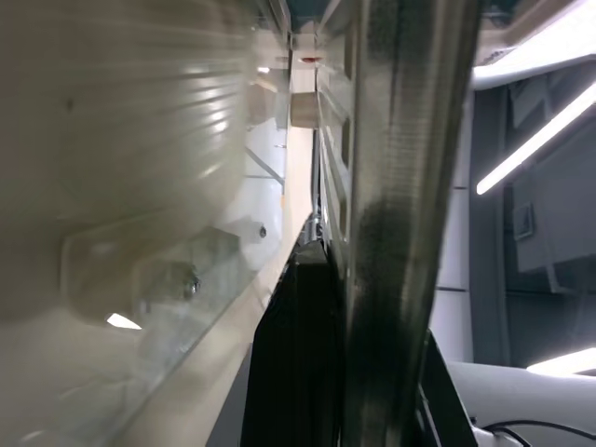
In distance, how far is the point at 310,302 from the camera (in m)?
0.065

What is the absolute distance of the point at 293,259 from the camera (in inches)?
3.00

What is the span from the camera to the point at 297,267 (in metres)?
0.073

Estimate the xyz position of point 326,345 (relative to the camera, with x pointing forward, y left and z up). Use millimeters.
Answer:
(60, -5, -20)

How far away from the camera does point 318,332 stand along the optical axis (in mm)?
61

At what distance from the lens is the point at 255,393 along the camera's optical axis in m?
0.057

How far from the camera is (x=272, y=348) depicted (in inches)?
2.37

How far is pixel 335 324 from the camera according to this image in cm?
6.2

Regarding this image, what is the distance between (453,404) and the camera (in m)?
0.063

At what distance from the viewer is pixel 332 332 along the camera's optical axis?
6.1 centimetres
